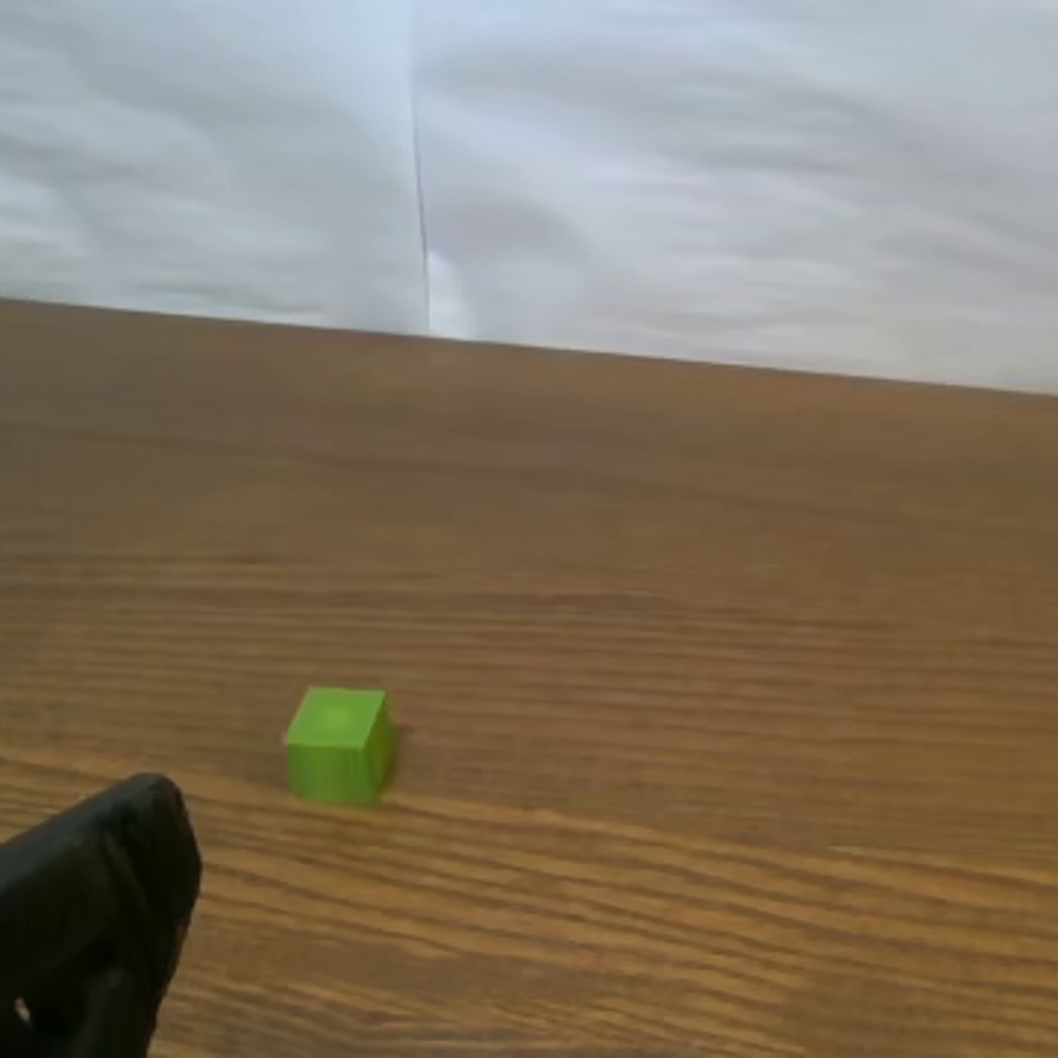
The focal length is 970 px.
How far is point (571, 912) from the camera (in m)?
0.283
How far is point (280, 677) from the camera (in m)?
0.367
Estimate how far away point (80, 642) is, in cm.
37.9
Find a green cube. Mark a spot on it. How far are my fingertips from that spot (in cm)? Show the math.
Where the fingertips would meet: pixel (662, 835), depth ≈ 9.9 cm
Green cube: pixel (342, 736), depth ≈ 30.9 cm
Ahead = object depth - fingertip depth = 30.9 - 9.9 = 21.0 cm
Right of the fingertips ≈ -10.2 cm
Down from the fingertips ≈ 3.3 cm
Total distance = sqrt(ahead^2 + right^2 + down^2) = sqrt(21.0^2 + (-10.2)^2 + 3.3^2) = 23.6 cm
